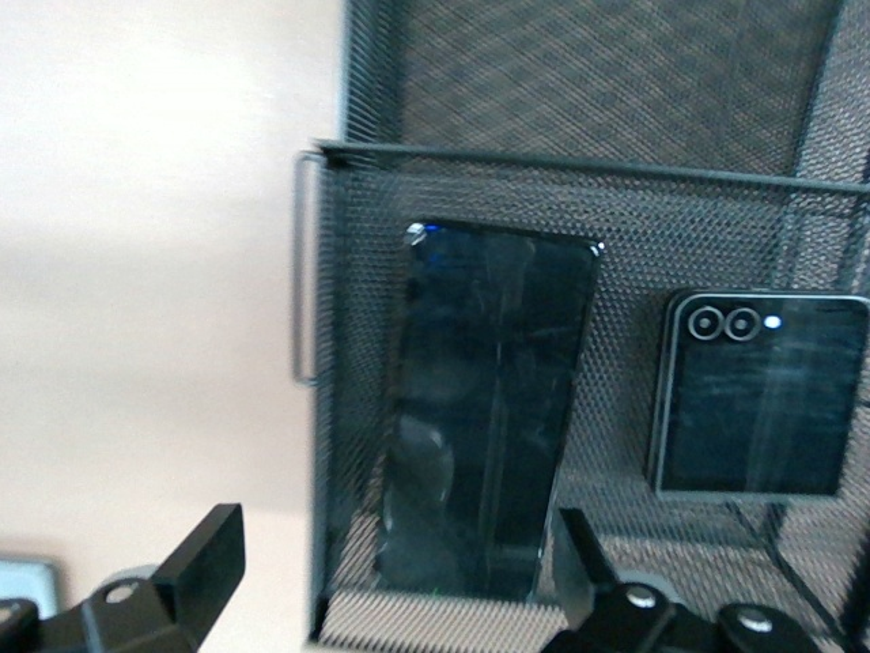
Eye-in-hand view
1. I'd like the distance from the camera to the black flip phone seen at x=761, y=395. Give it in m. Roughly is fine. Reply in plain English.
Measured from the camera, the black flip phone seen at x=761, y=395 is 0.20 m away.
2. Can the hand, opened 0.15 m, get around the slim black slab phone seen at x=483, y=464?
yes
3. What depth would a depth sensor at the camera report for the slim black slab phone seen at x=483, y=464? Give it in m. Roughly is fine. Reply in plain English.
From the look of it, the slim black slab phone seen at x=483, y=464 is 0.21 m from the camera.
